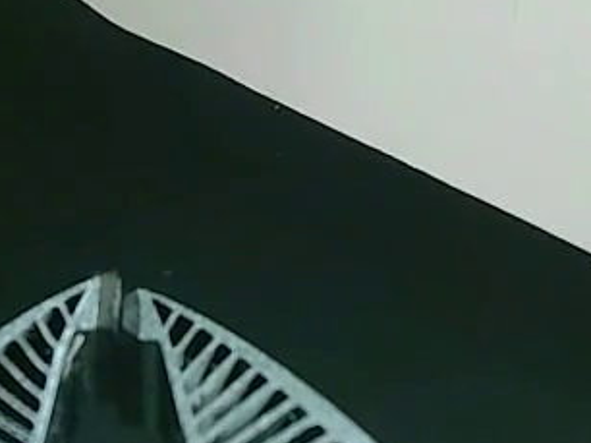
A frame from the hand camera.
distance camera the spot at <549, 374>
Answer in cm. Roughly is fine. The spot at <549, 374> sits about 38 cm away.
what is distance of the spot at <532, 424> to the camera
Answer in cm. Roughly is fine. I'd say 36 cm.
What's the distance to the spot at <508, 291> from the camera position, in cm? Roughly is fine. About 41 cm from the camera.
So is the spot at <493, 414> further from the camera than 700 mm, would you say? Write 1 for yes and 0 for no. 0
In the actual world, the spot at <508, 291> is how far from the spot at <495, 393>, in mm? It comes to 58 mm.
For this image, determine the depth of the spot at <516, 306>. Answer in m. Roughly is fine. The camera is 0.40 m from the spot at <516, 306>.
